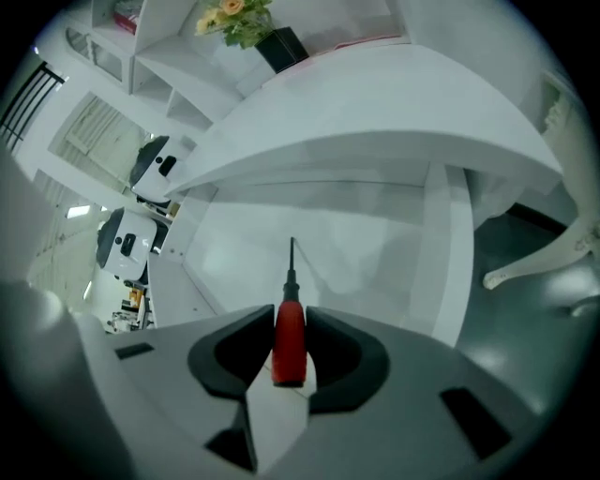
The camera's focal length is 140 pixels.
Query: which is deeper the screwdriver at [291, 347] or the spot at pixel [273, 287]
Result: the spot at pixel [273, 287]
Query: If I'm looking through this camera, how far away is the spot at pixel [164, 220]? [millimeters]
Result: approx. 1033mm
Query: By how much does the camera's distance to the spot at pixel [266, 236] exceed its distance to the spot at pixel [251, 325]? [millimeters]
Result: approx. 168mm
Query: Which one is closer up, the spot at pixel [306, 127] or the spot at pixel [257, 163]?
Result: the spot at pixel [306, 127]
Query: What depth would a depth sensor at the camera report for the spot at pixel [268, 308]? [millimeters]
Result: approx. 93mm
